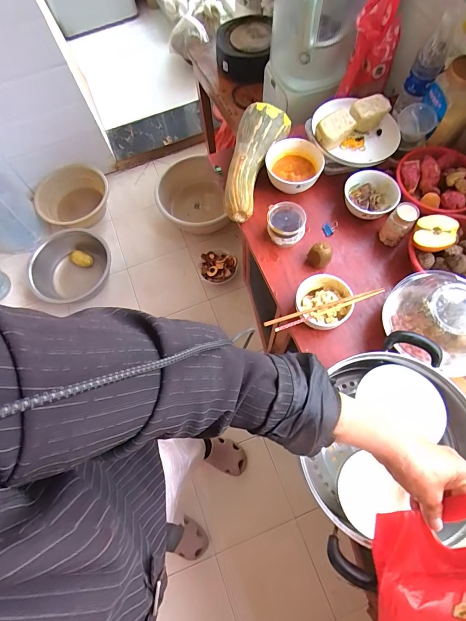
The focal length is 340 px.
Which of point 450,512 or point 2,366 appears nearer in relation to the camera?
point 2,366

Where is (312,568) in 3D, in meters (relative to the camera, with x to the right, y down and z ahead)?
(0.257, 0.835, 1.090)

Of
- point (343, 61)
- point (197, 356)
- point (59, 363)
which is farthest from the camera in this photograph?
point (343, 61)

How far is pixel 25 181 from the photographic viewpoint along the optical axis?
167.2cm

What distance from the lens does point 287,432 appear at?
0.31 m

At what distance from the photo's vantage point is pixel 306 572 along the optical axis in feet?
3.58

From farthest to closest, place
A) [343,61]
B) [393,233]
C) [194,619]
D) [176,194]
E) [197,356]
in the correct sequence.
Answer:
[176,194] → [194,619] → [343,61] → [393,233] → [197,356]

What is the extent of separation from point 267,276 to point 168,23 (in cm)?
195.5

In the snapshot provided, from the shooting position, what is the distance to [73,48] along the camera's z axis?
6.686 ft

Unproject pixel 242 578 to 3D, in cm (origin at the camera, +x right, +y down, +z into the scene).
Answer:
(3.2, 87.1, 109.5)

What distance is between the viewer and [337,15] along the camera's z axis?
74.6 cm

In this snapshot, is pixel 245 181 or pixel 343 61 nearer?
pixel 245 181

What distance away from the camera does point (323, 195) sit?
756 millimetres

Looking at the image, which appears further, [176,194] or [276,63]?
[176,194]

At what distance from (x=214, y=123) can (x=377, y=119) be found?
1055 millimetres

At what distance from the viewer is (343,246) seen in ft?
2.38

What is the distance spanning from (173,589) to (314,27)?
5.231 ft

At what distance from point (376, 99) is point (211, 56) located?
687 millimetres

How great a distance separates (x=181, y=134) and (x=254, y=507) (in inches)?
65.89

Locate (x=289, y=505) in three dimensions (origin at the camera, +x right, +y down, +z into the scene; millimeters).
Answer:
(194, 667, 1151)

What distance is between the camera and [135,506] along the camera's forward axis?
0.35 m

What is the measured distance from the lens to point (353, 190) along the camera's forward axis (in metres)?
0.73

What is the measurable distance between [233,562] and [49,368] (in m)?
1.24
